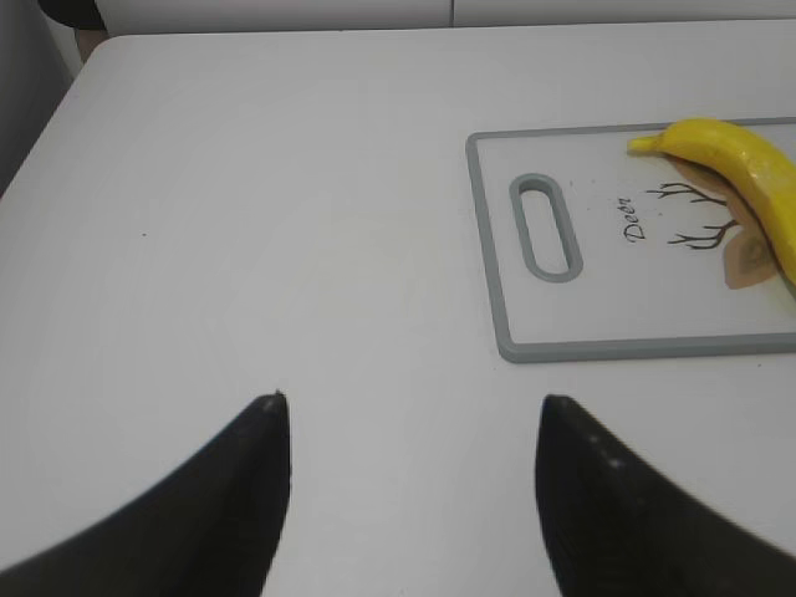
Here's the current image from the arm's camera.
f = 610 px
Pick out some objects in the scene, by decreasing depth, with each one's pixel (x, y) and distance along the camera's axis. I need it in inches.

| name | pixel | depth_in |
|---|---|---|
| yellow banana | [759, 171] | 17.4 |
| white cutting board | [677, 264] | 16.8 |

